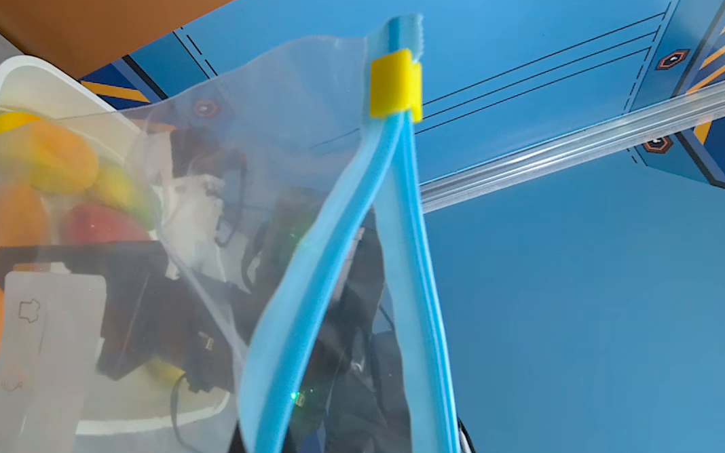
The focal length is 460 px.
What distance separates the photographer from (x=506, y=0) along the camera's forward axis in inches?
23.63

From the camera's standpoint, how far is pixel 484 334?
0.908 metres

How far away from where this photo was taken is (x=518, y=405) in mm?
862

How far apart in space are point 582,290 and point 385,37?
88.7cm

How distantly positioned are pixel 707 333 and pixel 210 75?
834 millimetres

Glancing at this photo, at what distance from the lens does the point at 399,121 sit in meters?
0.081

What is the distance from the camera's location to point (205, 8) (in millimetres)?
469

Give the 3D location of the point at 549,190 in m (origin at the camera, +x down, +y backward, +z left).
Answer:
(-0.071, -0.966, -0.343)

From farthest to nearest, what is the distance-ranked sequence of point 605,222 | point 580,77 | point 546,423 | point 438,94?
1. point 605,222
2. point 546,423
3. point 580,77
4. point 438,94

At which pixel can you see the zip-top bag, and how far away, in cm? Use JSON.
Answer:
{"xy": [332, 266], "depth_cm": 6.7}

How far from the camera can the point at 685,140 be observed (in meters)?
0.943

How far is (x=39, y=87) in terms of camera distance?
1.136 ft

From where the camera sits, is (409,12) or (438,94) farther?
(438,94)

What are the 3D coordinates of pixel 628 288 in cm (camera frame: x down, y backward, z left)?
(8.9, -88.7, -42.6)

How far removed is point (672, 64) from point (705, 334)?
0.397 m

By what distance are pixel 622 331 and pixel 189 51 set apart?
2.610ft

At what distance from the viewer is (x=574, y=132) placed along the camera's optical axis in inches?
37.08

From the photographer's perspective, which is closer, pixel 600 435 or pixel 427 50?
pixel 427 50
